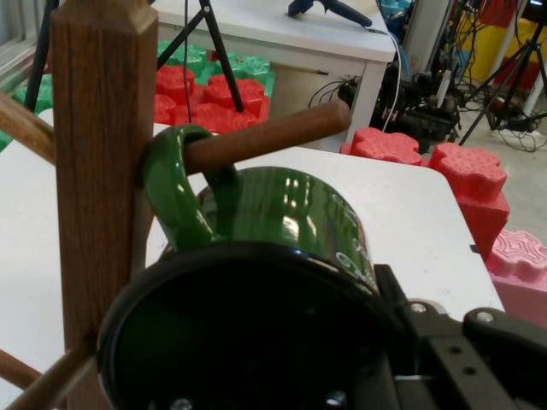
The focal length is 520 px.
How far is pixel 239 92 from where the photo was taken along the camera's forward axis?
1002mm

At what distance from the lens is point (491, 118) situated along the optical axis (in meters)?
2.435

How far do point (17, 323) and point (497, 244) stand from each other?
2.914 ft

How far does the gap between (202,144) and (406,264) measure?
0.492 meters

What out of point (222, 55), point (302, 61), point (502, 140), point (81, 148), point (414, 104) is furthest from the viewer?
point (502, 140)

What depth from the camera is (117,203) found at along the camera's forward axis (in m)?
0.153

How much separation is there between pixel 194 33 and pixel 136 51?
3.982ft

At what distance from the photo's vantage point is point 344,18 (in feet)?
4.816

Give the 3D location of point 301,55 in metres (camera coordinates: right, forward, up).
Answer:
(0.068, 1.295, 0.374)

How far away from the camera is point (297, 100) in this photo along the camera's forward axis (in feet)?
8.156

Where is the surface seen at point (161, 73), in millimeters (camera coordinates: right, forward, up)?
(-240, 1106, 281)

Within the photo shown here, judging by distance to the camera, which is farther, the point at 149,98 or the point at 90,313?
the point at 90,313

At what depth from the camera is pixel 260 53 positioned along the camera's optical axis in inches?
51.04

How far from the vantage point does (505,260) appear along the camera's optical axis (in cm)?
100.9

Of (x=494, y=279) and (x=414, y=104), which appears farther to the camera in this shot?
(x=414, y=104)

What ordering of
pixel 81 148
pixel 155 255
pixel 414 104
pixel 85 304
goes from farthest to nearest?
pixel 414 104 → pixel 155 255 → pixel 85 304 → pixel 81 148

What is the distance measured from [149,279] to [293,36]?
1217 millimetres

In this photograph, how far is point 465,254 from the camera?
2.063 ft

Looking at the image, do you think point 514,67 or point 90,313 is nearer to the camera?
point 90,313

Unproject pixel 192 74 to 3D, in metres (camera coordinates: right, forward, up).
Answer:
(-0.180, 1.152, 0.289)

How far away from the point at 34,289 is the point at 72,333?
1.079 feet

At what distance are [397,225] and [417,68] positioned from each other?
1.652 meters

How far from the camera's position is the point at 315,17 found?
1432 millimetres
